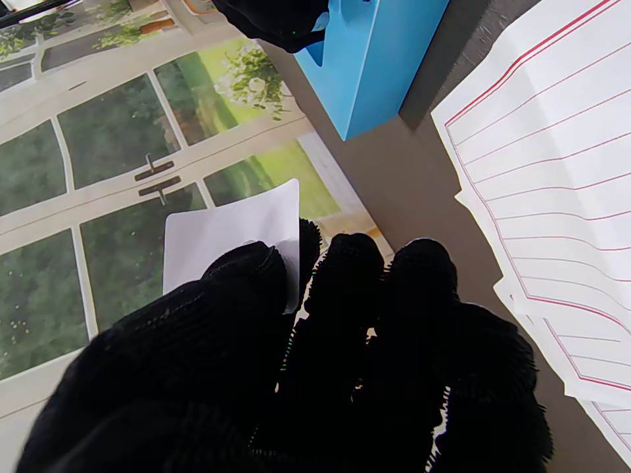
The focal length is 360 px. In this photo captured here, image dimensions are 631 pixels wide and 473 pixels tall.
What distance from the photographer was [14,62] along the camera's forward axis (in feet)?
2.158

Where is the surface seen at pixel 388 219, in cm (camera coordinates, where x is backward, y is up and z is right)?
(-46.6, 2.0, 8.8)

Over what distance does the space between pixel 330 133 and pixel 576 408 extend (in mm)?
407

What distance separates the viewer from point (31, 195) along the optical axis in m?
0.514

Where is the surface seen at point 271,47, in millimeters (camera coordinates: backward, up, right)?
(-619, 321, -77)

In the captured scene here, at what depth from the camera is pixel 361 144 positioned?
443 millimetres

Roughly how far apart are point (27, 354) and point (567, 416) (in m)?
0.571

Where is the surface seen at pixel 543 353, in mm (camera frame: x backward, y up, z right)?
(-288, -88, 169)

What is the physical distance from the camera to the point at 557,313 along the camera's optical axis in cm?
25.5

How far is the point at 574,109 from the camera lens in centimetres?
18.2

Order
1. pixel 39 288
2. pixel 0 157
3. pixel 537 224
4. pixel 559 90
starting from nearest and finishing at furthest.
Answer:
pixel 559 90 → pixel 537 224 → pixel 39 288 → pixel 0 157

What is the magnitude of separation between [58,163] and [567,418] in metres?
0.714

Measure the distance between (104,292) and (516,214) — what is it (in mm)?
478

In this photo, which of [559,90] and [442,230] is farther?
[442,230]

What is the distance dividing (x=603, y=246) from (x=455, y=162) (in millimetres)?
115

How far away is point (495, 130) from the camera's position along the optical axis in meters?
0.235

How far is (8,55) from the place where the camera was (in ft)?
2.187

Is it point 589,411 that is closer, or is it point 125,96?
point 589,411

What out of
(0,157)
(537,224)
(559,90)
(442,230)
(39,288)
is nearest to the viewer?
(559,90)

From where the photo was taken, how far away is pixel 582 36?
16.6 centimetres

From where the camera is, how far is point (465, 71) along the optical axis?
24.2cm

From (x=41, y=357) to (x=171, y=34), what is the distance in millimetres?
635
